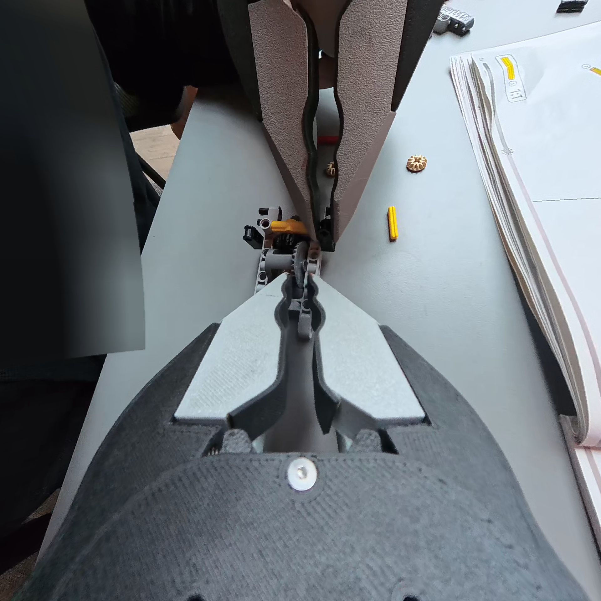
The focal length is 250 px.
Next, the distance between the open instruction booklet at [536, 162] and the tan gear at [416, 163].
A) 0.03 meters
B) 0.07 meters
C) 0.04 meters
D) 0.02 meters
Answer: B) 0.07 meters
What is the distance between the camera and the tan gear at [416, 163]?
A) 0.17 meters
B) 0.35 meters
C) 0.08 meters
D) 0.04 meters
Answer: A) 0.17 meters
Which one's further back, the grey table at [211, 195] or the open instruction booklet at [536, 162]?
A) the open instruction booklet
B) the grey table
Answer: B) the grey table
what depth is the loose yellow axle at [392, 223] at
A) 0.28 meters
B) 0.16 meters
C) 0.10 meters
Answer: B) 0.16 meters
Report the depth value at the small grey lego assembly at [279, 260].
A) 0.10 meters
B) 0.24 meters
C) 0.15 meters
Answer: C) 0.15 meters
